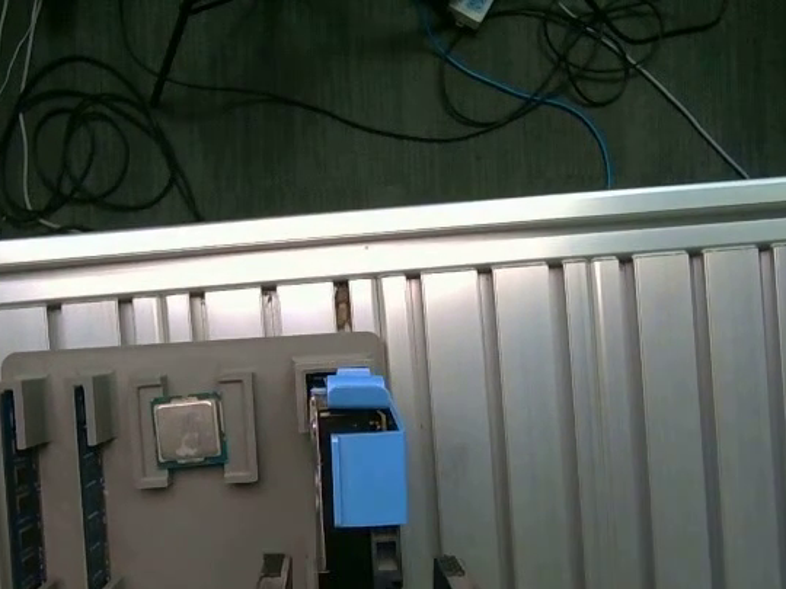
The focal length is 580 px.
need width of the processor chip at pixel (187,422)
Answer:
1.3 inches
